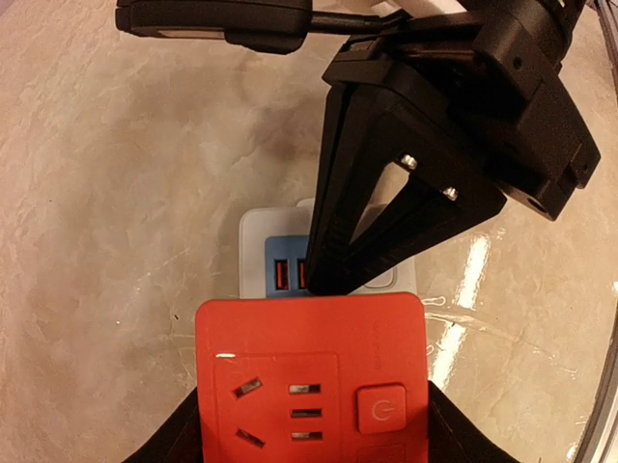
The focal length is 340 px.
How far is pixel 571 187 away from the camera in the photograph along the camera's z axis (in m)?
0.082

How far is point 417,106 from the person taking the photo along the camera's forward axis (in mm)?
84

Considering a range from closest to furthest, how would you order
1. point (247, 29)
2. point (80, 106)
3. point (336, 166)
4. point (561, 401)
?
point (247, 29) → point (336, 166) → point (561, 401) → point (80, 106)

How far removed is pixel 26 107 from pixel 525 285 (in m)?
0.391

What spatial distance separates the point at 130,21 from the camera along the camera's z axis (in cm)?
6.9

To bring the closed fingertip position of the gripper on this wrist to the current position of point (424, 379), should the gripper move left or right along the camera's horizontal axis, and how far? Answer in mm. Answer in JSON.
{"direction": "right", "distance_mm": 27}

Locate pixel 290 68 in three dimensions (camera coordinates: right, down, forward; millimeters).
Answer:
(-13, -108, 208)

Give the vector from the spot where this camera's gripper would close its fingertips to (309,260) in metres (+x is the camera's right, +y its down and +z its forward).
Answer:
(-0.001, -0.040, 0.034)

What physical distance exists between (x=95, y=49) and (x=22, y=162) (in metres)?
0.109

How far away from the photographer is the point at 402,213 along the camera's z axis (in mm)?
130

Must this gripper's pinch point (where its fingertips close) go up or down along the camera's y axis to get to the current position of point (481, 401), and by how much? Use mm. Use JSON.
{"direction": "down", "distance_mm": 44}

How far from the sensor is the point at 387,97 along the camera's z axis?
3.28 inches

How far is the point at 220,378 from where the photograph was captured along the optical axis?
72 mm

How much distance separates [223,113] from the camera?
198 mm

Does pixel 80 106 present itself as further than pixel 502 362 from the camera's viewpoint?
Yes

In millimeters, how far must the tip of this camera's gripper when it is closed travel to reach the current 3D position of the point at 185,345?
96

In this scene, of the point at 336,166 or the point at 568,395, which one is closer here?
the point at 336,166

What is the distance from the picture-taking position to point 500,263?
178mm

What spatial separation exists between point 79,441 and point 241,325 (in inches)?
6.95

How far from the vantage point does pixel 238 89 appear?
0.666 feet

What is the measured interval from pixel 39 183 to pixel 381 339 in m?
0.241

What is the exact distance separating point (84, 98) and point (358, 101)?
221 mm

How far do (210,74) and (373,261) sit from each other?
6.57 inches

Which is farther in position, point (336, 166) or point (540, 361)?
point (540, 361)

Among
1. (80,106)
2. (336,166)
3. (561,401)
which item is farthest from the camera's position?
(80,106)

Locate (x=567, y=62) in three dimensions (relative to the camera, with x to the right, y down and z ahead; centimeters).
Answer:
(24.0, -15.9, 22.6)

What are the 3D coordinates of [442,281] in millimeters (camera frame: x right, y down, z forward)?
(72, 27, 175)
